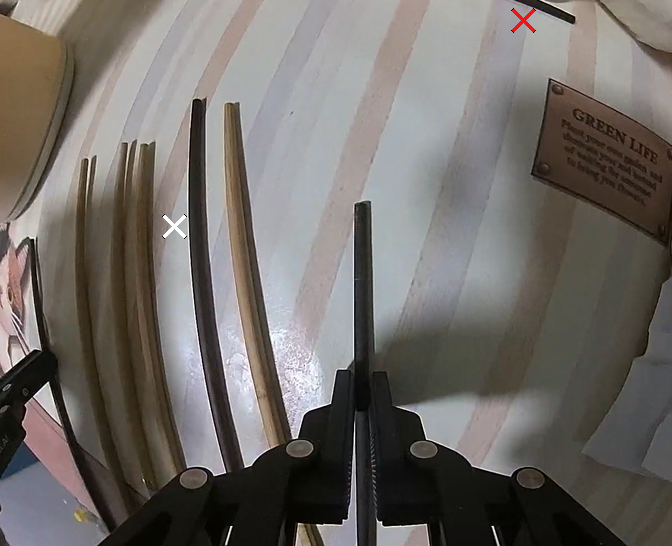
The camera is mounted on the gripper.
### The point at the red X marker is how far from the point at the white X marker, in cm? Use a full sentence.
The 3D distance between the point at the white X marker and the point at the red X marker comes to 19.4 cm.

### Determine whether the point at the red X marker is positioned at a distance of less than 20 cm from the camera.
yes

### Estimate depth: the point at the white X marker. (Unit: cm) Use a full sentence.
In camera coordinates, the point at the white X marker has a depth of 14.9 cm.

